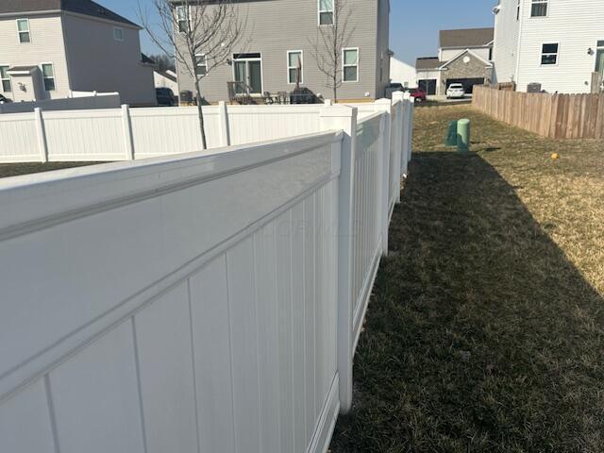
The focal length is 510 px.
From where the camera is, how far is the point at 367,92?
24.7 metres

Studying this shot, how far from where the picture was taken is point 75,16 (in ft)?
93.2

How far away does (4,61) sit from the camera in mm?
29000

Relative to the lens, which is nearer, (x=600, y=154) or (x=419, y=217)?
(x=419, y=217)

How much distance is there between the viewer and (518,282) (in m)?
4.86

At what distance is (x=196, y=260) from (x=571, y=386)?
9.93 feet

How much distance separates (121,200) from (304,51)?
83.8 feet

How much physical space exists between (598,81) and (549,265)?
23658 mm

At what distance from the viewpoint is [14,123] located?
45.5 ft

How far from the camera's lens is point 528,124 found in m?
17.4

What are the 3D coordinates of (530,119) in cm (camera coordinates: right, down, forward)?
(775, -363, 1720)

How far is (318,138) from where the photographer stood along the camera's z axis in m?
2.17

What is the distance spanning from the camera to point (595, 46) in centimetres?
2600

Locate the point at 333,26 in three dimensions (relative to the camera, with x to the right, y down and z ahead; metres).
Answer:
(1.49, -9.43, 24.00)

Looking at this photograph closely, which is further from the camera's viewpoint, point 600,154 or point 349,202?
point 600,154

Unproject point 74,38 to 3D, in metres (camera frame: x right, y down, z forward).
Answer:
(-12.76, -10.54, 28.44)

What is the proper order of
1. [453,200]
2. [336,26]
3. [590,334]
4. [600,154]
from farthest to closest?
[336,26] → [600,154] → [453,200] → [590,334]

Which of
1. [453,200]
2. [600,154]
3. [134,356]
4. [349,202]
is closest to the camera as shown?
[134,356]

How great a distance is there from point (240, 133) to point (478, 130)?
9.47 metres

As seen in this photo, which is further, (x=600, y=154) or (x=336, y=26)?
(x=336, y=26)

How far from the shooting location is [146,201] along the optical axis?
0.88 metres

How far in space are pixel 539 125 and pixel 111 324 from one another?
17.8 metres

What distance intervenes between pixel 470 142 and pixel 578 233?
9.62 meters
